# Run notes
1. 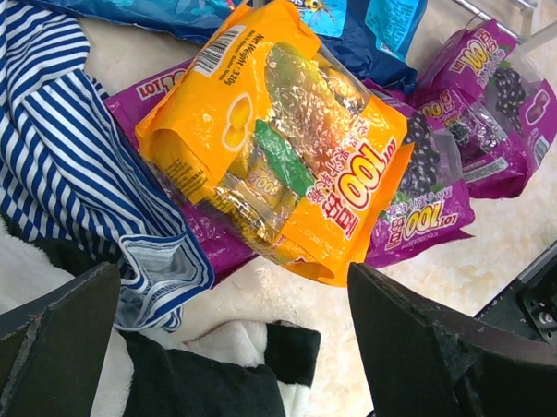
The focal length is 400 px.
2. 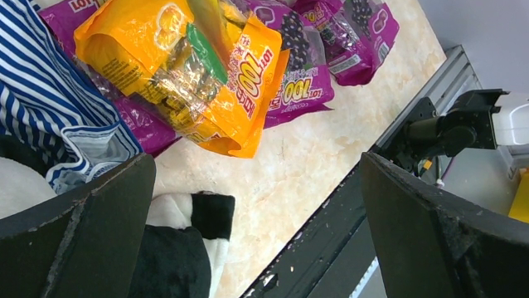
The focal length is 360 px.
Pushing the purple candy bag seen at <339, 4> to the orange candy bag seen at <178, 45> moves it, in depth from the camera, closer
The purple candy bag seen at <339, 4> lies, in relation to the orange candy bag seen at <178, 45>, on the right side of it in the image.
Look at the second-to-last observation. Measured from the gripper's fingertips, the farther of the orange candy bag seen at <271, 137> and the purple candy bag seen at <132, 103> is the purple candy bag.
